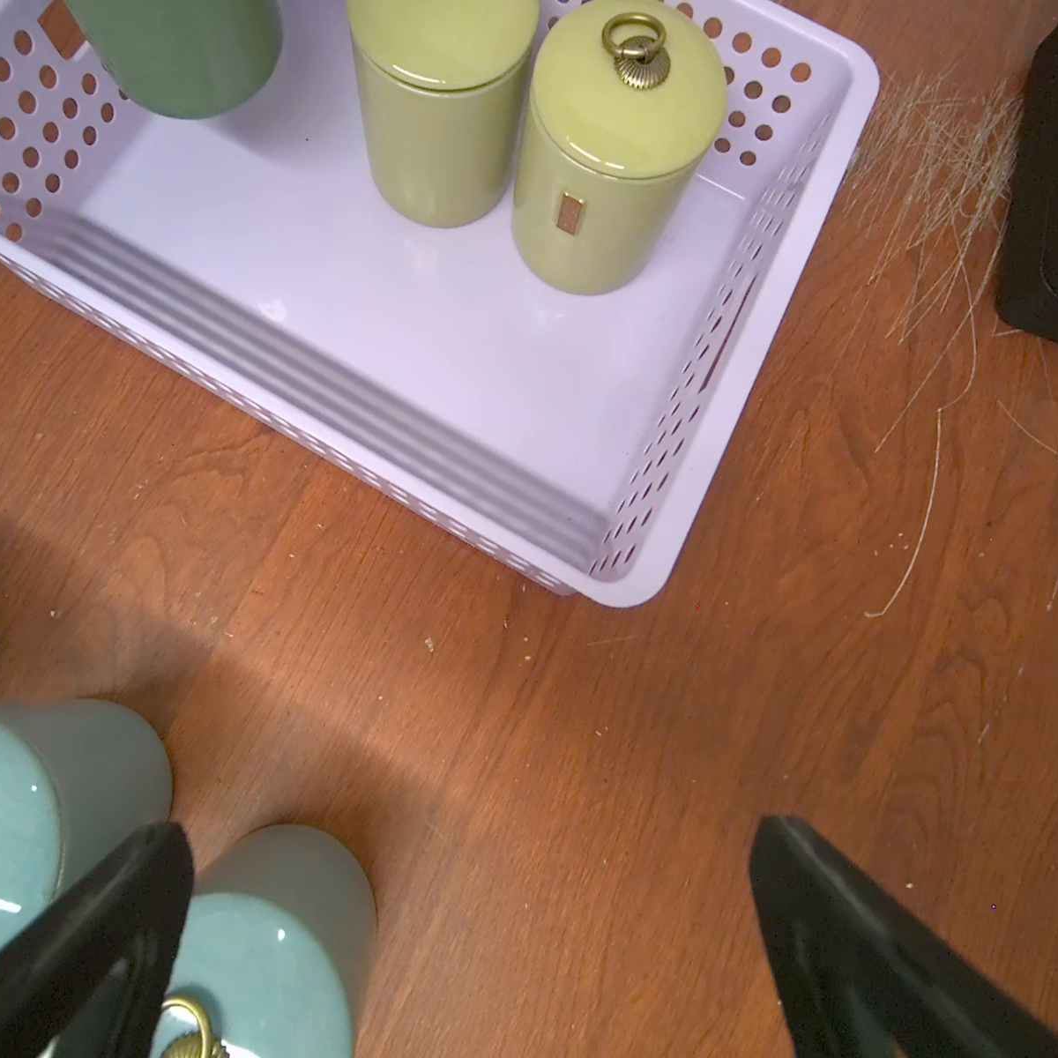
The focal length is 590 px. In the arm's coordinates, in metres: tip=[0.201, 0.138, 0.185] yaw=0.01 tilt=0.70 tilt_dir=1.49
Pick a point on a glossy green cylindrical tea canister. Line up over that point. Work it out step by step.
Glossy green cylindrical tea canister: at (188, 56)
Spot straight below the gripper: (450, 738)
Gap right in the image ≈ -0.107 m
Gap up in the image ≈ 0.240 m
Image right, in the arm's axes = (cos(yaw), sin(yaw)) = (cos(0.01), sin(0.01)) = (1.000, 0.010)
Image up, in the arm's axes = (-sin(yaw), cos(yaw)) = (-0.010, 1.000)
Move = gap right × image right + gap up × image up = -0.107 × (1.000, 0.010) + 0.240 × (-0.010, 1.000) = (-0.109, 0.239) m
New position = tip + move = (0.201, 0.138) + (-0.109, 0.239) = (0.092, 0.377) m
Length of the move = √((-0.109)² + 0.239²) = 0.263 m
Lined up already (within 0.02 m)? 0.263 ≥ 0.02, so no
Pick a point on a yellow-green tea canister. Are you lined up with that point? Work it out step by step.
Yellow-green tea canister: at (629, 78)
Spot straight below the gripper: (450, 738)
Gap right in the image ≈ 0.062 m
Gap up in the image ≈ 0.232 m
Image right, in the arm's axes = (cos(yaw), sin(yaw)) = (cos(0.01), sin(0.01)) = (1.000, 0.010)
Image up, in the arm's axes = (-sin(yaw), cos(yaw)) = (-0.010, 1.000)
Move = gap right × image right + gap up × image up = 0.062 × (1.000, 0.010) + 0.232 × (-0.010, 1.000) = (0.060, 0.233) m
New position = tip + move = (0.201, 0.138) + (0.060, 0.233) = (0.261, 0.371) m
Length of the move = √(0.060² + 0.233²) = 0.241 m
Lined up (within 0.02 m)? 0.241 ≥ 0.02, so no
